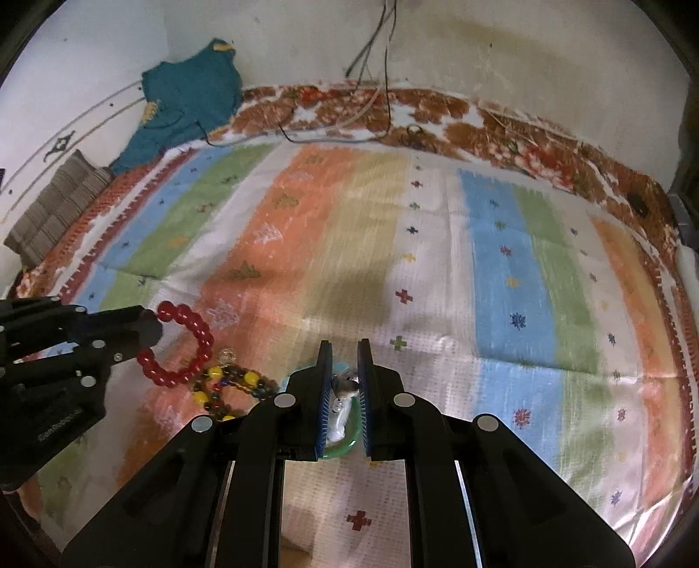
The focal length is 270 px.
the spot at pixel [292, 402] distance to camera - 75 millimeters
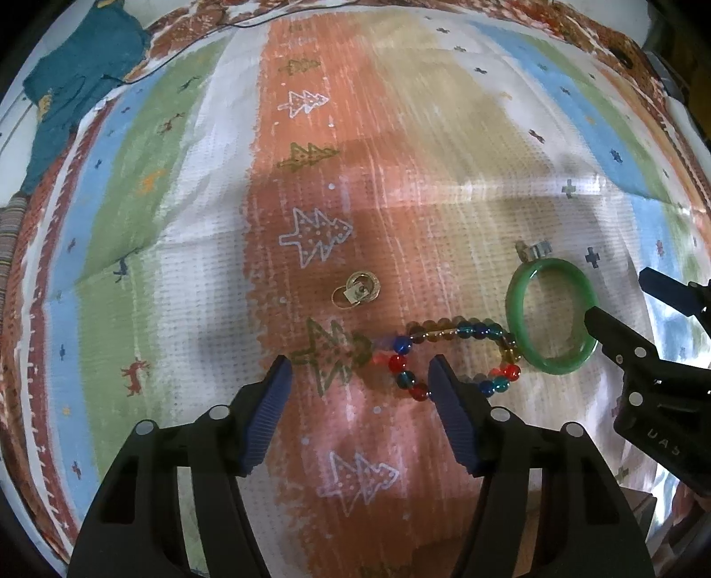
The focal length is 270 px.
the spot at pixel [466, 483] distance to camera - 114 millimeters
